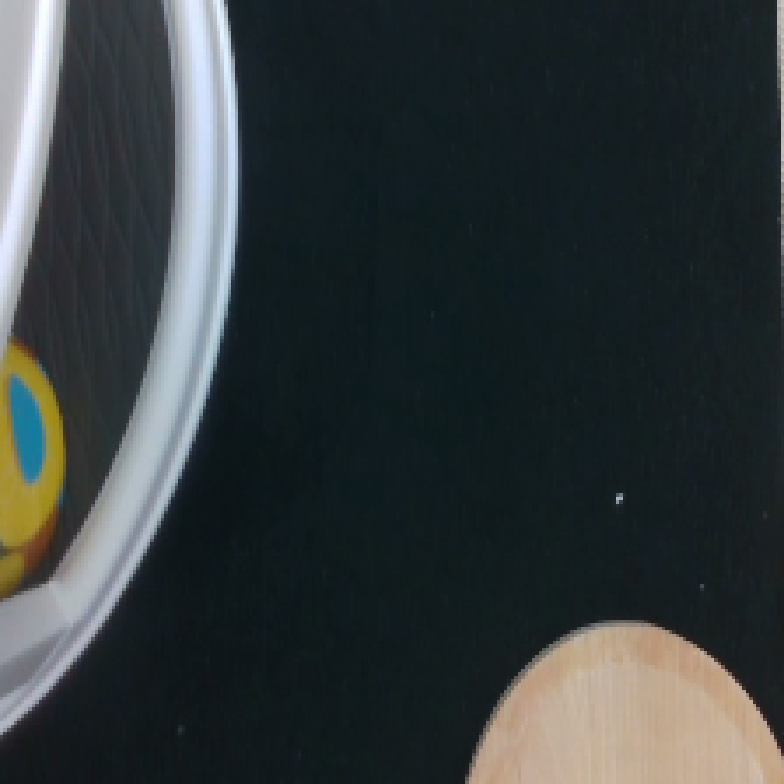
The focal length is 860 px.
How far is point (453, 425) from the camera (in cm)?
30.4
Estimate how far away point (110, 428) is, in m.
0.297
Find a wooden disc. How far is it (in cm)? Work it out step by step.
Location: (631, 719)
Edges: (498, 703), (750, 703)
Apparent span = 750 − 498 = 252 px
Physical span ≈ 8.7 cm
Depth = focal length × physical span / apparent span = 860 × 8.7 / 252 = 29.7 cm
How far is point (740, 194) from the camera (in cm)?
30.6
